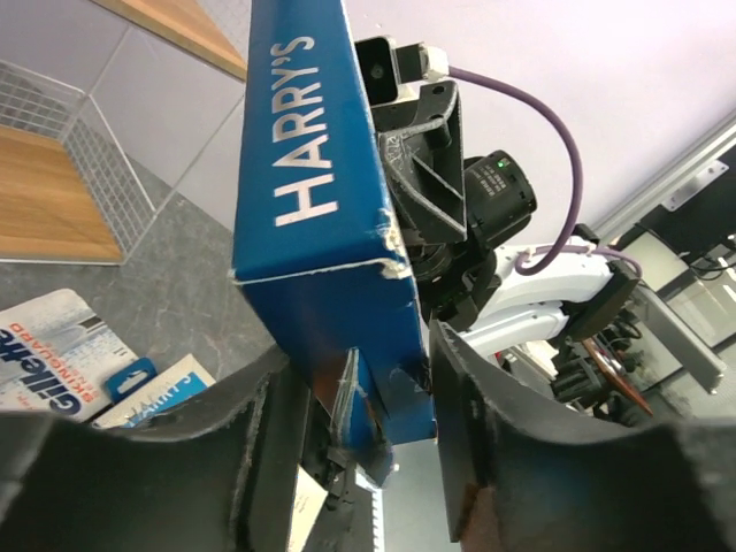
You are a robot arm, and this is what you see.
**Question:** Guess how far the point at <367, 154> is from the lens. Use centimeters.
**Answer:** 9.4 centimeters

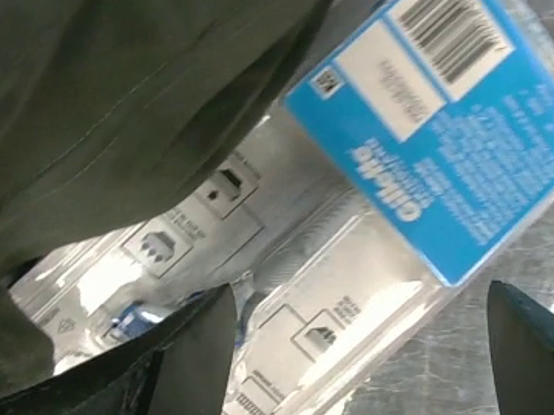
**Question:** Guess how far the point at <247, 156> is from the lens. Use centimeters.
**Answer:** 18.6 centimeters

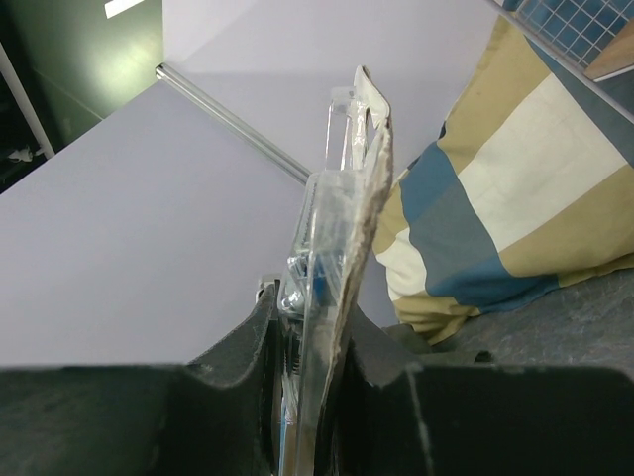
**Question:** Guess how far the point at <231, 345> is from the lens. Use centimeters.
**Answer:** 8.8 centimeters

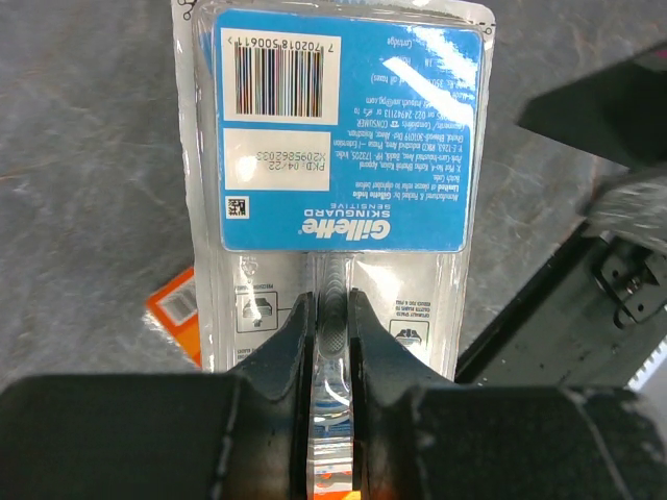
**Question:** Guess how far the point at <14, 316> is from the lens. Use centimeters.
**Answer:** 23.7 centimeters

